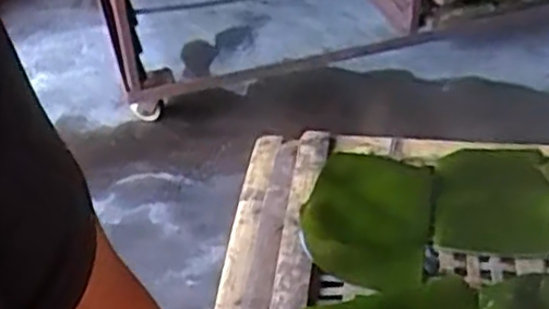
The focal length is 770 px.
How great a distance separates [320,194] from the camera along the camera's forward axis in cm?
85.0

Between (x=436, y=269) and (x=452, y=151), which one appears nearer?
(x=436, y=269)

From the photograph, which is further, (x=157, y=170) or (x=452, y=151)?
(x=157, y=170)

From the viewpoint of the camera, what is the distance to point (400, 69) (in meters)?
2.891

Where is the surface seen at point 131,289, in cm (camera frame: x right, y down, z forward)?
(-7.2, 6.8, 37.8)

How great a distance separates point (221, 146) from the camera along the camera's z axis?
2614 mm

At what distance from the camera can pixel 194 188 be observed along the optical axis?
2252 millimetres

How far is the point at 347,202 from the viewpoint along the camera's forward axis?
844mm

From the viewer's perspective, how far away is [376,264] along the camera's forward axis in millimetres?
769

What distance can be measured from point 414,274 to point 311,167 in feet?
0.633

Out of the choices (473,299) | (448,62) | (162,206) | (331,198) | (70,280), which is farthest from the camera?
(448,62)

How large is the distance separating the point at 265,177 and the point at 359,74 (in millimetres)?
1994

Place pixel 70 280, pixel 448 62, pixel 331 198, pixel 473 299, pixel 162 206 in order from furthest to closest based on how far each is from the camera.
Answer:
pixel 448 62
pixel 162 206
pixel 331 198
pixel 473 299
pixel 70 280

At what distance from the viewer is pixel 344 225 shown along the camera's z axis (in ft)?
2.648

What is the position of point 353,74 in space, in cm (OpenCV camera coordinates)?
(28.2, -28.9, 283.7)

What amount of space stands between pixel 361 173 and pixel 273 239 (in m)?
0.138

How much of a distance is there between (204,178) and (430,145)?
1367mm

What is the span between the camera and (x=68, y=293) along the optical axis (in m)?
0.288

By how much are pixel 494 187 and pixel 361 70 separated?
2.054 m

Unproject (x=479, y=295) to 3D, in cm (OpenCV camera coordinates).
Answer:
(18.5, 12.8, 71.6)

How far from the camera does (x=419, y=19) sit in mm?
2758

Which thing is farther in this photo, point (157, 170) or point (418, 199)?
point (157, 170)

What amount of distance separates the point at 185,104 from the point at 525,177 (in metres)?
1.976
